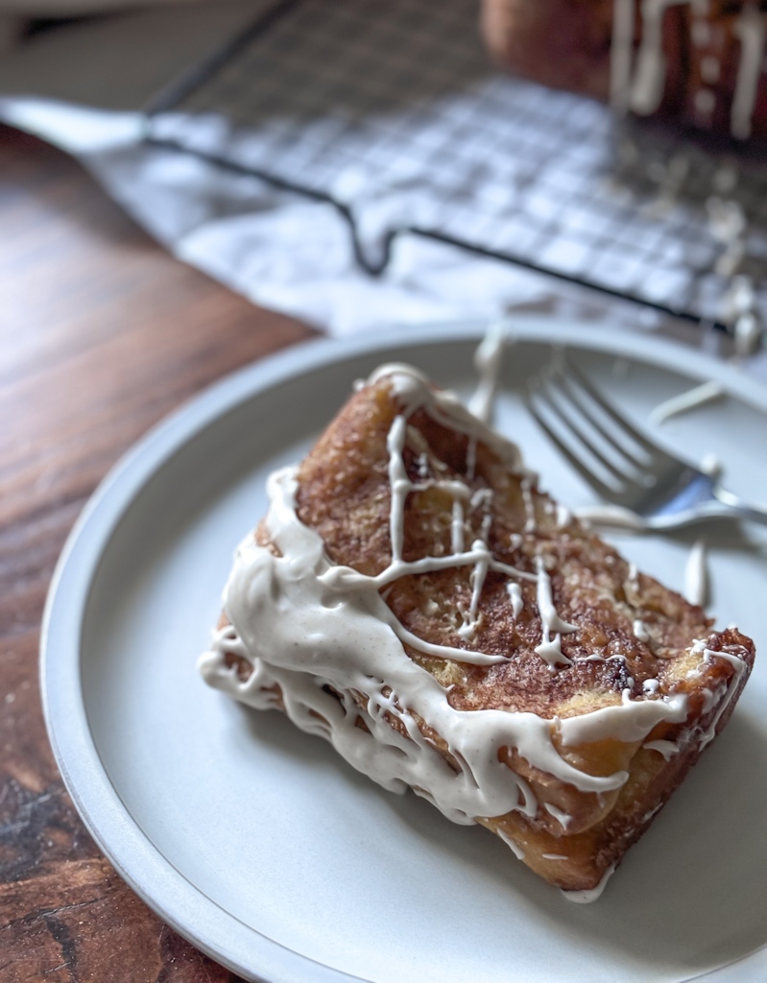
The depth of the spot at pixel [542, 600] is 30 cm.
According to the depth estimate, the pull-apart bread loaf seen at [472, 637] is 29 cm from the camera.
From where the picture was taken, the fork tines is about 36 cm away.
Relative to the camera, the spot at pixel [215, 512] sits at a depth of 35 cm.
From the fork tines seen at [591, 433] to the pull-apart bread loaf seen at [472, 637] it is 9 cm.
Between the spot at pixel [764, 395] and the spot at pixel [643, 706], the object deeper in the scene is the spot at pixel [764, 395].
